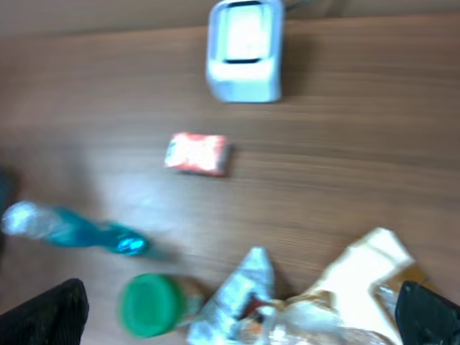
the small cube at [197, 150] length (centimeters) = 8
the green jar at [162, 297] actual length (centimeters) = 9
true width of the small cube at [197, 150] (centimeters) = 5
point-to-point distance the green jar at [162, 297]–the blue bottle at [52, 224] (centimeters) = 13
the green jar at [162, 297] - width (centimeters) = 6
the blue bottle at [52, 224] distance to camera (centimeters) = 32
